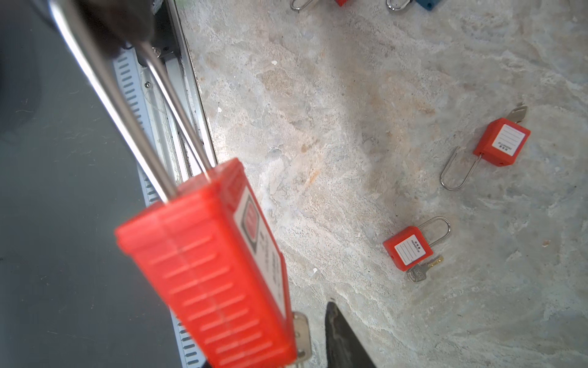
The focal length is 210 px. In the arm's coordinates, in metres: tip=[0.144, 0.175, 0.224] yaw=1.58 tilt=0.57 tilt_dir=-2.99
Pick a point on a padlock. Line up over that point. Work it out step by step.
Padlock: pixel (407, 247)
Where the gripper would land: (294, 248)
Gap right in the image ≈ 0.151 m
Gap up in the image ≈ 0.007 m
Image right, in the arm's axes = (cos(yaw), sin(yaw)) = (cos(1.58), sin(1.58)) = (-0.009, 1.000)
Image up, in the arm's axes = (-sin(yaw), cos(yaw)) = (-1.000, -0.009)
Move = gap right × image right + gap up × image up = 0.151 × (-0.009, 1.000) + 0.007 × (-1.000, -0.009) = (-0.008, 0.151) m
New position = tip + move = (0.144, 0.175) + (-0.008, 0.151) = (0.136, 0.326) m
Distance to move = √((-0.008)² + 0.151²) = 0.151 m
Already lined up (within 0.02 m)? 0.151 ≥ 0.02, so no
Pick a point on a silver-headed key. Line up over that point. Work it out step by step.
Silver-headed key: pixel (417, 272)
Where the gripper would land: (294, 248)
Gap right in the image ≈ 0.172 m
Gap up in the image ≈ -0.029 m
Image right, in the arm's axes = (cos(yaw), sin(yaw)) = (cos(1.58), sin(1.58)) = (-0.009, 1.000)
Image up, in the arm's axes = (-sin(yaw), cos(yaw)) = (-1.000, -0.009)
Move = gap right × image right + gap up × image up = 0.172 × (-0.009, 1.000) + (-0.029) × (-1.000, -0.009) = (0.027, 0.172) m
New position = tip + move = (0.144, 0.175) + (0.027, 0.172) = (0.171, 0.347) m
Distance to move = √(0.027² + 0.172²) = 0.174 m
Already lined up (within 0.02 m)? 0.174 ≥ 0.02, so no
